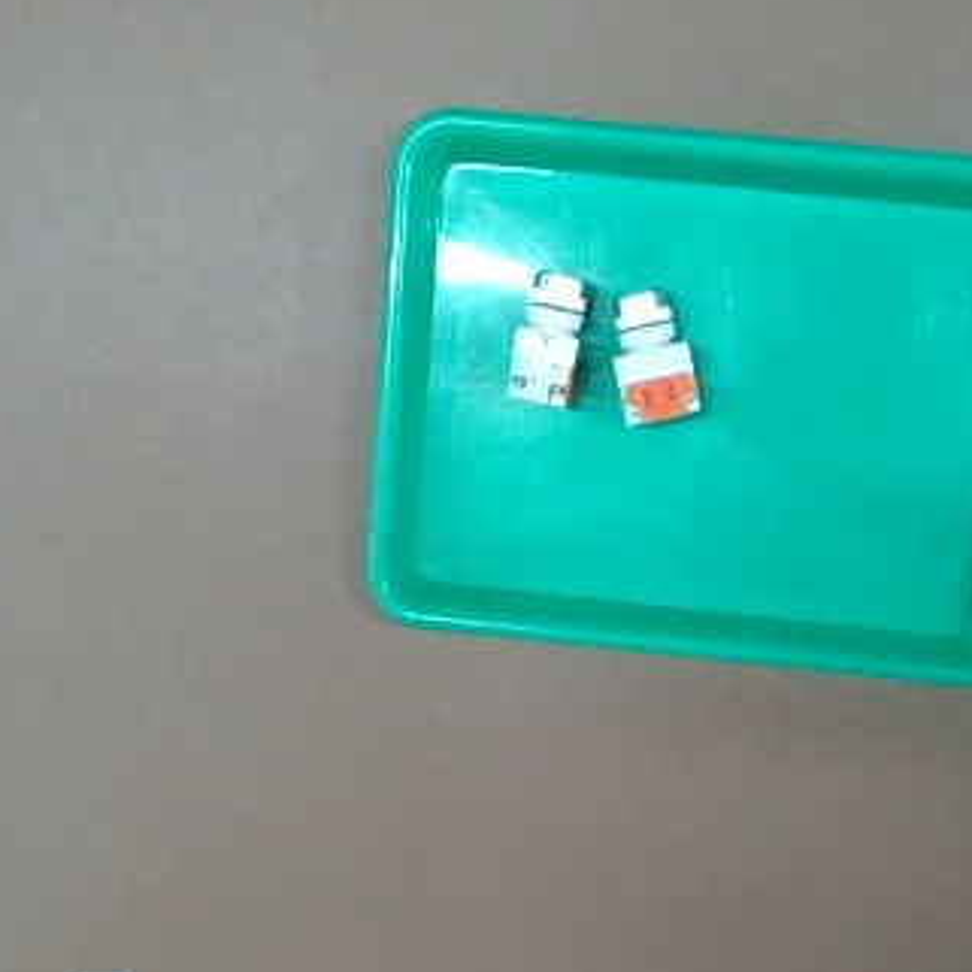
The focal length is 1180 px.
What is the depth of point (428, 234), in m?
0.577
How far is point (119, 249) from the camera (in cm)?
59.3
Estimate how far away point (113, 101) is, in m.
0.577
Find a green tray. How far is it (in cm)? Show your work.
Pixel: (882, 304)
Opposite edges: (706, 655), (753, 136)
Span in the image = √((753 - 706)² + (655 - 136)²) = 521 px
Real span ≈ 25.0 cm
Depth = focal length · real span / span in the image = 1180 · 25.0 / 521 = 56.6 cm
